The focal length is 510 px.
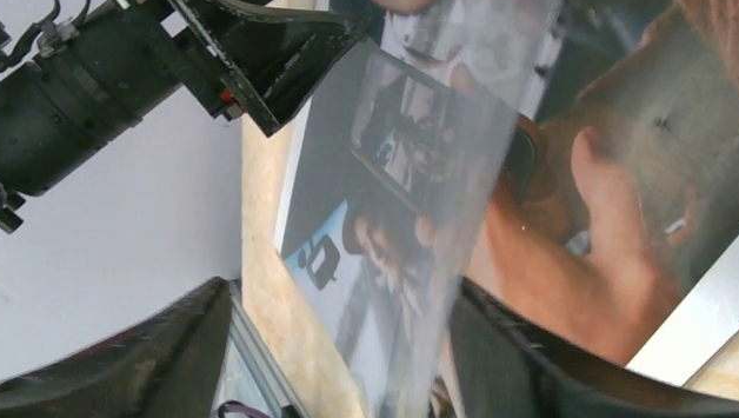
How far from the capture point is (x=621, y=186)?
0.18 m

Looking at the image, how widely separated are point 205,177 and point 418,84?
0.39 metres

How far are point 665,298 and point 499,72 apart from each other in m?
0.11

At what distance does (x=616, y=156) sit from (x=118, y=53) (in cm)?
22.6

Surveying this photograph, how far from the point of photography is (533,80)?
0.20 metres

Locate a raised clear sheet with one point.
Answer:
(478, 105)

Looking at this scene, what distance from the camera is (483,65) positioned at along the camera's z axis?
22.6 centimetres

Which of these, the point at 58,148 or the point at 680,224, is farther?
the point at 58,148

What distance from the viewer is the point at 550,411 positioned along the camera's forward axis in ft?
0.25

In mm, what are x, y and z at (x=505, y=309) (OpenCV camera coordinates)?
(31, 23, 117)

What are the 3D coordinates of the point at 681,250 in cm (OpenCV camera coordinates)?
(10.0, 1.3, 16.4)

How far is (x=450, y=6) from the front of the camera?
0.778 ft

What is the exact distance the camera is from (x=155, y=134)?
53.3 cm

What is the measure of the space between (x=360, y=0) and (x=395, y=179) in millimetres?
108

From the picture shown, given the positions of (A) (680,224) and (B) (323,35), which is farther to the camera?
(B) (323,35)

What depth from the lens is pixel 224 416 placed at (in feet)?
1.67

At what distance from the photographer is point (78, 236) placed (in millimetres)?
539

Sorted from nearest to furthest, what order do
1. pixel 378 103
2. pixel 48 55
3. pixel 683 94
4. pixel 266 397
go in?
pixel 683 94, pixel 48 55, pixel 378 103, pixel 266 397
